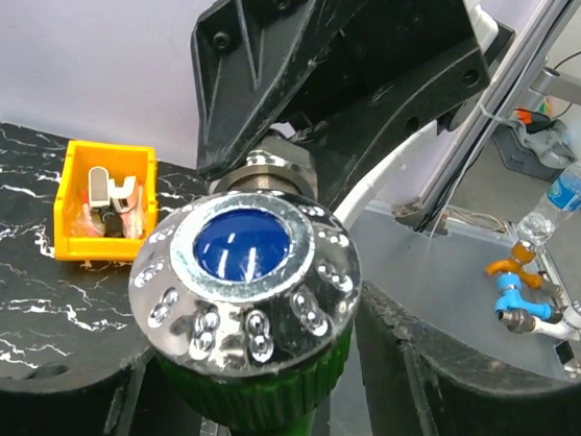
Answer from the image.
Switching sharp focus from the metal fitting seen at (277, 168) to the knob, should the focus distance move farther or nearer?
nearer
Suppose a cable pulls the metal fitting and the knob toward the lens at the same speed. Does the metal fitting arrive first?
no
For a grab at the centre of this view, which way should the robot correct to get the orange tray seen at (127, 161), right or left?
left
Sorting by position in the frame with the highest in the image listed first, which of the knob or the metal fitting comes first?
the metal fitting
